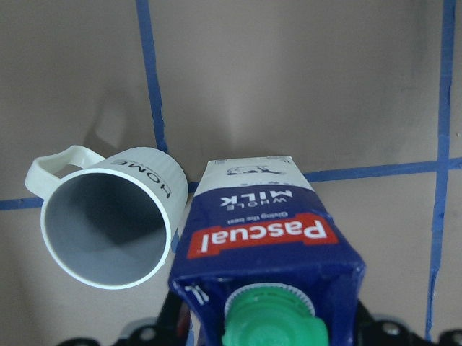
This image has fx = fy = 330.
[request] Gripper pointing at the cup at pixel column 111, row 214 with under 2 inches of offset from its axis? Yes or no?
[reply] no
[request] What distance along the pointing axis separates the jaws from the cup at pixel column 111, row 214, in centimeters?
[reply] 13.1 centimeters more.
